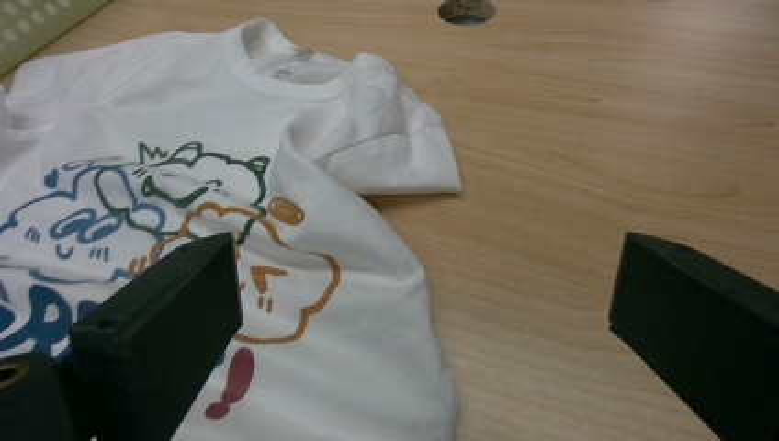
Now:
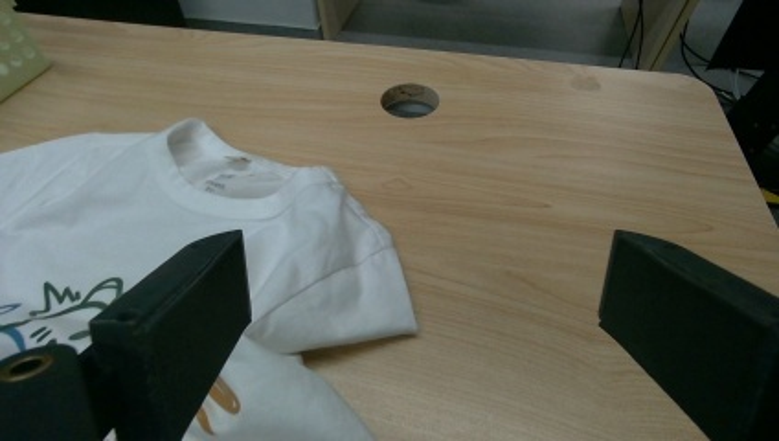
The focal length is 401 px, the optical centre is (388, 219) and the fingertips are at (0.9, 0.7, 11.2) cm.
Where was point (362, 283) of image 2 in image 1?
[413, 149]
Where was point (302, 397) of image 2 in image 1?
[357, 215]
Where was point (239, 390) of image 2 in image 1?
[304, 203]
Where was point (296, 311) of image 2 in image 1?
[354, 157]
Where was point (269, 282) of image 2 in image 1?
[332, 134]
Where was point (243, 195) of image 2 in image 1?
[307, 81]
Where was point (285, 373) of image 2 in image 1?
[343, 194]
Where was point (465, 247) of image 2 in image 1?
[511, 130]
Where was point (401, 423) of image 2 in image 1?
[441, 261]
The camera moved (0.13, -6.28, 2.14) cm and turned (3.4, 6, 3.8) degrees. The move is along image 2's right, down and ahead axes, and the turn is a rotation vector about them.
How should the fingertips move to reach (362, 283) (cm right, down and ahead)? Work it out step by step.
In image 1: (413, 149)
Lens distortion: small
With the camera's turn undone = (413, 149) rotated by (-3.4, -6, -3.8) degrees = (367, 173)
Shift in y = 173 − 283 = -110 px
Pixels from centre = 173 − 219 = -46 px
Depth = (focal length × move down − pixels from centre × move ahead) ÷ shift = (401 × (-6.28) − (-46) × 2.14) ÷ (-110) = (-2518.28 − (-98.44)) ÷ (-110) = -2419.84 ÷ (-110) = 22.0 cm
Right of the camera = (x − centre x) × depth ÷ focal length = (362 − 388) × 22.0 ÷ 401 = -1.4 cm
Down from the camera = (y − centre y) × depth ÷ focal length = (283 − 219) × 22.0 ÷ 401 = 3.5 cm
From the fingertips = (right, down, depth) − fingertips = (-1.4, 3.5, 22.0) − (0.9, 0.7, 11.2) = (-2.3, 2.8, 10.8) cm
Would closing now pinch that exact spot? no
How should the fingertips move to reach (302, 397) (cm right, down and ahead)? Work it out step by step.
In image 1: (357, 215)
Lens distortion: small
With the camera's turn undone = (357, 215) rotated by (-3.4, -6, -3.8) degrees = (315, 242)
Shift in y = 242 − 397 = -155 px
Pixels from centre = 242 − 219 = 23 px
Depth = (focal length × move down − pixels from centre × move ahead) ÷ shift = (401 × (-6.28) − 23 × 2.14) ÷ (-155) = (-2518.28 − 49.22) ÷ (-155) = -2567.5 ÷ (-155) = 16.6 cm
Right of the camera = (x − centre x) × depth ÷ focal length = (302 − 388) × 16.6 ÷ 401 = -3.6 cm
Down from the camera = (y − centre y) × depth ÷ focal length = (397 − 219) × 16.6 ÷ 401 = 7.4 cm
From the fingertips = (right, down, depth) − fingertips = (-3.6, 7.4, 16.6) − (0.9, 0.7, 11.2) = (-4.5, 6.7, 5.4) cm
Would closing now pinch that exact spot? no
